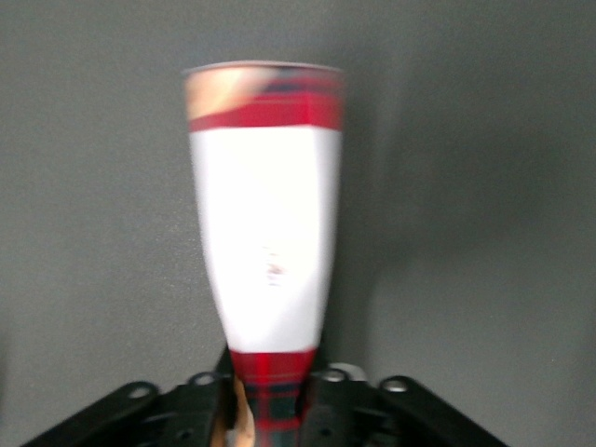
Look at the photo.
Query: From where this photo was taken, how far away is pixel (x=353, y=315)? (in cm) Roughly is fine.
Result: 20 centimetres
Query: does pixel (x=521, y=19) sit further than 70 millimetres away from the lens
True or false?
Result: True
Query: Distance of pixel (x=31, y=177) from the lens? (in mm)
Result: 203 millimetres
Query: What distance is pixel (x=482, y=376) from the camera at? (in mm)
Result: 204 millimetres
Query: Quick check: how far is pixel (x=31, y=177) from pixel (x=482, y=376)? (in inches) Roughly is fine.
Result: 11 inches
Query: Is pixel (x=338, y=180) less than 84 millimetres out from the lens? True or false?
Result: False
